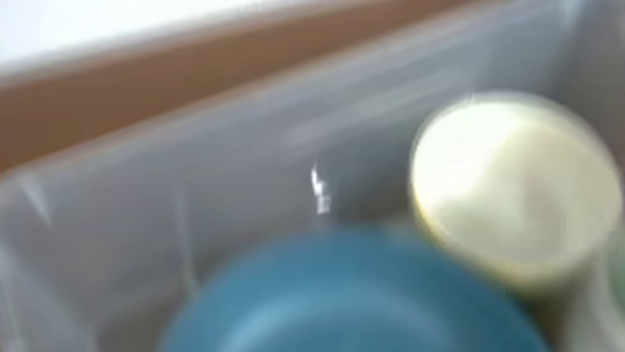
Estimate how far from the lens pixel column 480, row 167 is. Use cm. Reply in plain English.
From where the picture was taken, pixel column 480, row 167 is about 40.7 cm away.
Pixel column 341, row 279 nearer to the lens than pixel column 400, row 228?
Yes
Determine whether pixel column 279, row 224 is positioned farther from the camera than pixel column 463, row 38.
Yes
More than 20 cm between the camera and pixel column 580, row 148?
Yes
depth of pixel column 413, row 318
Use cm. Reply in plain English.
Pixel column 413, row 318 appears at a camera distance of 35.2 cm.
